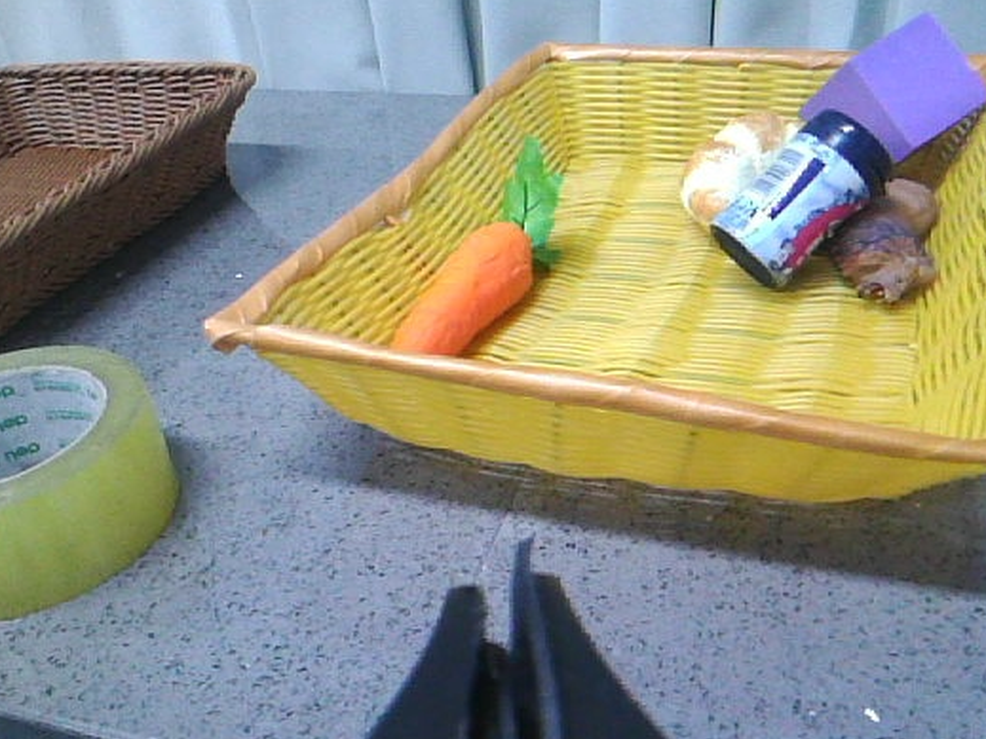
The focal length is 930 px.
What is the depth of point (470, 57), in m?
0.785
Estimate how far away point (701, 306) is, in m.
0.467
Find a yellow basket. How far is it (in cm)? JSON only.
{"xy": [648, 363], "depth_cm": 42.7}
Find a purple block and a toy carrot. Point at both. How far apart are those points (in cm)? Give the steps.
Purple block: at (909, 86), depth ~ 49.2 cm
Toy carrot: at (483, 278), depth ~ 44.2 cm
Gap across the image ~ 24.6 cm
Depth gap = 49.2 - 44.2 = 5.0 cm
Total distance = sqrt(gap across the image**2 + depth gap**2) = sqrt(24.6**2 + 5.0**2) = 25.1 cm
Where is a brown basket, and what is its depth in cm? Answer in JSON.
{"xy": [27, 168], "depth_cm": 69.1}
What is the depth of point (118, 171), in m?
0.527
